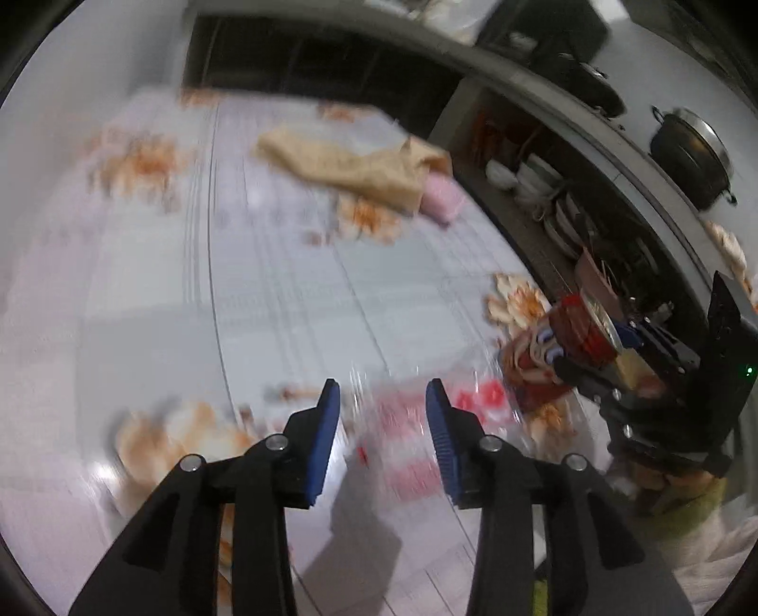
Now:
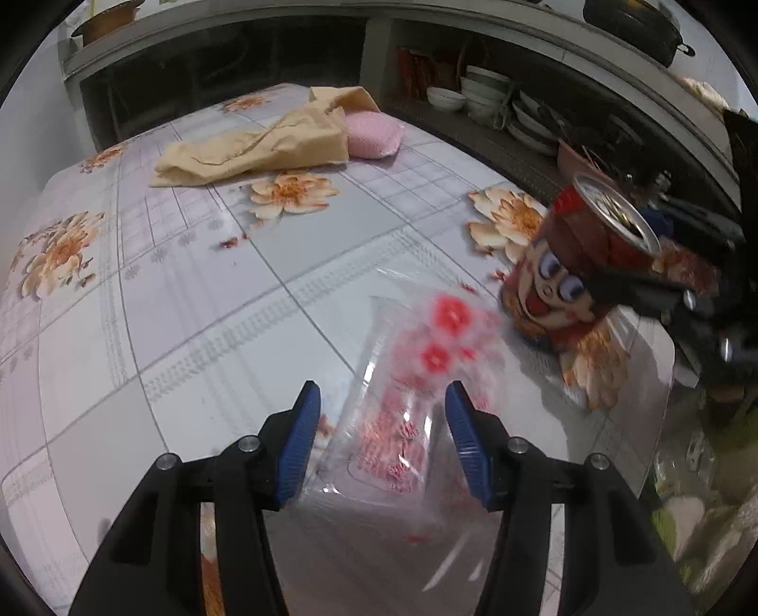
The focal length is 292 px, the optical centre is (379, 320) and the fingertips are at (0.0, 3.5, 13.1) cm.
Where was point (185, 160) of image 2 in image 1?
[290, 150]
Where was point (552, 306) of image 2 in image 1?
[537, 364]
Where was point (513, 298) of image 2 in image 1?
[508, 355]
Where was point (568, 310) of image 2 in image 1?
[547, 370]
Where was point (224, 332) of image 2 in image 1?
[301, 309]
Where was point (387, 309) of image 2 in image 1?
[420, 338]
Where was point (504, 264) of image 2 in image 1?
[504, 336]
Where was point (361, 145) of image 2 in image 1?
[431, 204]
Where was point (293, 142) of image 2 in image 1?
[383, 180]
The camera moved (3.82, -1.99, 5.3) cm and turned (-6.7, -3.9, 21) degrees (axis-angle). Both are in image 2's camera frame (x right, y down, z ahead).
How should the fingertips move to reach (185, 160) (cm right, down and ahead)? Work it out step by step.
Match in image 1: (290, 150)
Lens distortion: too large to triangulate
Depth by eye ≈ 19.9 cm
Right of the camera ≈ -18.3 cm
Down from the camera ≈ -15.1 cm
From the fingertips = (right, down, depth) - fingertips = (-18.3, -15.1, 19.9) - (0.0, 3.5, 13.1) = (-18.3, -18.6, 6.8) cm
Is that point where the fingertips would close? no
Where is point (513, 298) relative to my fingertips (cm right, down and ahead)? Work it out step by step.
Match in image 1: (508, 355)
Lens distortion: too large to triangulate
Depth by eye ≈ 15.3 cm
Right of the camera ≈ 7.6 cm
Down from the camera ≈ -1.3 cm
From the fingertips = (right, down, depth) - fingertips = (7.6, -1.3, 15.3) - (0.0, 3.5, 13.1) = (7.6, -4.8, 2.2) cm
Is that point where the fingertips would close? no
